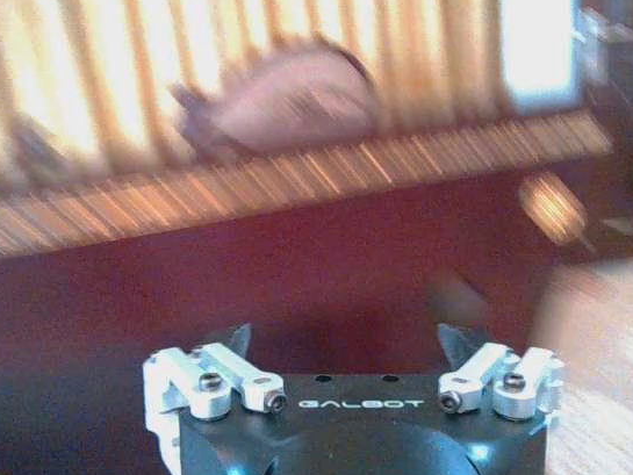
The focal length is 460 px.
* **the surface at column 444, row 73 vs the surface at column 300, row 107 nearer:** The surface at column 300, row 107.
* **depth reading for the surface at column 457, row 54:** 185 cm.
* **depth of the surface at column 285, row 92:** 145 cm.
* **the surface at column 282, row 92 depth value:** 145 cm.
